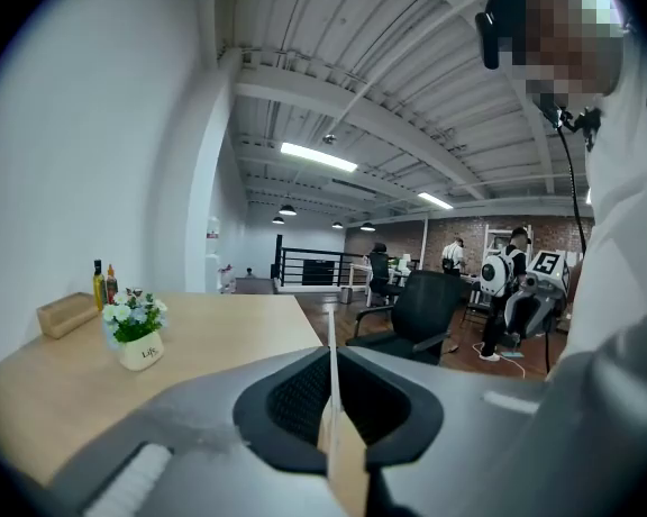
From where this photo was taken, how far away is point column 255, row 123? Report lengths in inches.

~84.9 inches

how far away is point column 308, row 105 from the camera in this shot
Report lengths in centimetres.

~145.6 centimetres

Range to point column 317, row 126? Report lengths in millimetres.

~2209 millimetres

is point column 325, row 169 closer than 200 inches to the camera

yes

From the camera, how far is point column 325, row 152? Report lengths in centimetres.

~210.3 centimetres

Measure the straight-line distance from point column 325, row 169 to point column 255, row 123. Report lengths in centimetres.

~159.7 centimetres

